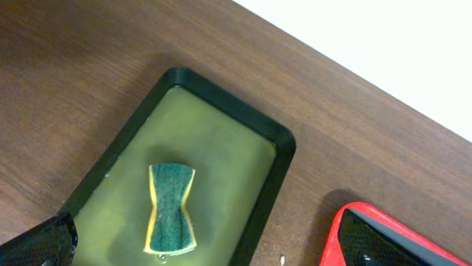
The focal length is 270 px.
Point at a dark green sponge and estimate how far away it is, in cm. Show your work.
Location: (171, 240)
Edge pixels: (169, 254), (176, 163)
Size in pixels = sqrt((176 - 169)^2 + (254 - 163)^2) = 91 px
True size: about 9.4 cm
Distance = focal length * true size / size in pixels = 270 * 9.4 / 91 = 27.9 cm
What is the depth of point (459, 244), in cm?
38.8
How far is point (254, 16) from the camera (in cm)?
46.3
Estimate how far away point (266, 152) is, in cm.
36.7
